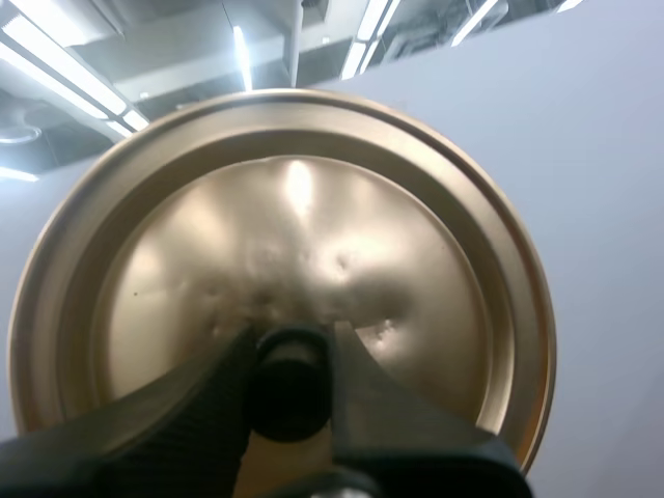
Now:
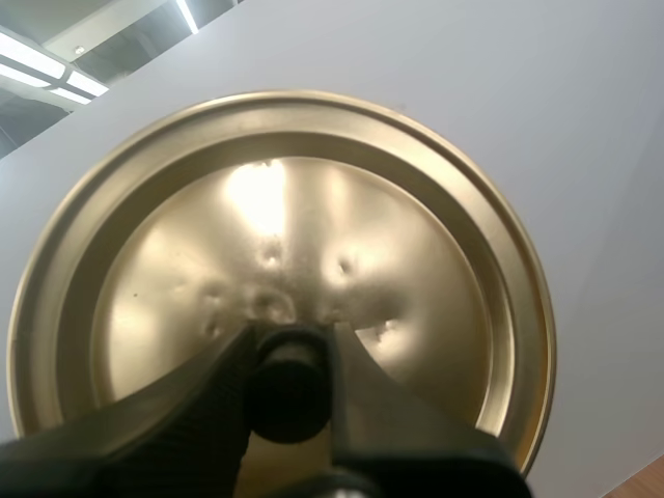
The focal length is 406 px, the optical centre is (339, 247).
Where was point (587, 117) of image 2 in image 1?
[637, 266]
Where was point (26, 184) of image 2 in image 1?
[52, 202]
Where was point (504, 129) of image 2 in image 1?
[551, 259]
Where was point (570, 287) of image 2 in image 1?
[597, 447]
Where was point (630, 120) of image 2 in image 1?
out of view
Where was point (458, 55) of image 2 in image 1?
[515, 177]
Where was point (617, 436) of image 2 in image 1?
out of view
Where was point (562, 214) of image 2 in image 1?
[599, 362]
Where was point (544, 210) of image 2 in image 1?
[580, 353]
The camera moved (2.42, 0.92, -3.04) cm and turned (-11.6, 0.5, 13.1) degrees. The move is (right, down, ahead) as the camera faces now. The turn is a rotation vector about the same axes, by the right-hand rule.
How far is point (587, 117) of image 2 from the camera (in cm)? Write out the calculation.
Same point in image 1: (637, 266)
Lens distortion: small
Without the rotation = (637, 266) rotated by (11.6, -0.5, -13.1) degrees = (627, 114)
Disparity in x = 627 - 587 = 40 px
Pixels from centre = 627 - 339 = 288 px
Depth = (focal length × move right - pixels from centre × move ahead) / disparity = (406 × 2.42 - 288 × (-3.04)) / 40 = (982.52 - (-875.52)) / 40 = 1858.04 / 40 = 46.5 cm
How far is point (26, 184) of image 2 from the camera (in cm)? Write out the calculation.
Same point in image 1: (52, 202)
Lens distortion: small
Without the rotation = (52, 202) rotated by (11.6, -0.5, -13.1) degrees = (26, 186)
Disparity in y = 186 - 184 = 2 px, too small to triangulate
Depth ≈ 44.4 cm
